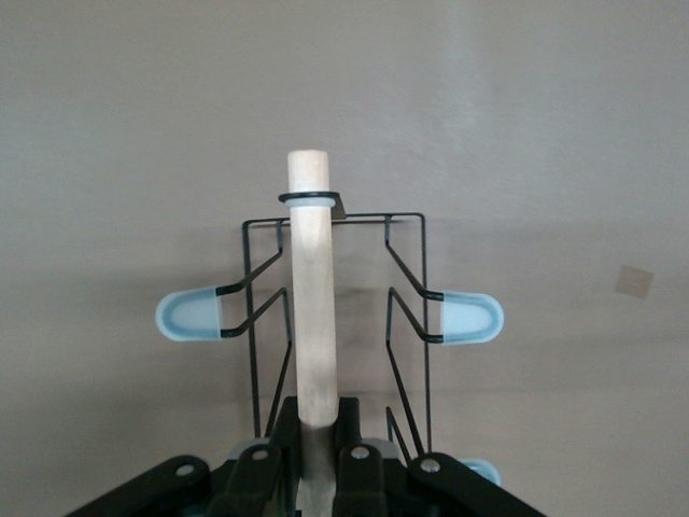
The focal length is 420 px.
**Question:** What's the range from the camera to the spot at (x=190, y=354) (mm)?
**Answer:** 345 mm from the camera.

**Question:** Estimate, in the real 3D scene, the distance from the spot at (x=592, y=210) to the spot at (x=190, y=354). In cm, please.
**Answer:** Roughly 35.5 cm.

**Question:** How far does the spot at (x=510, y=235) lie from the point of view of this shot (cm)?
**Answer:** Looks like 34.3 cm.

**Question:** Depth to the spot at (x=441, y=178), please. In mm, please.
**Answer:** Its depth is about 336 mm.

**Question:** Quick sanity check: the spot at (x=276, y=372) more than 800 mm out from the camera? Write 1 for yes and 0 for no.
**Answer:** 0

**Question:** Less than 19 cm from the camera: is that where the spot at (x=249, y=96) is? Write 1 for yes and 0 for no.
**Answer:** 0

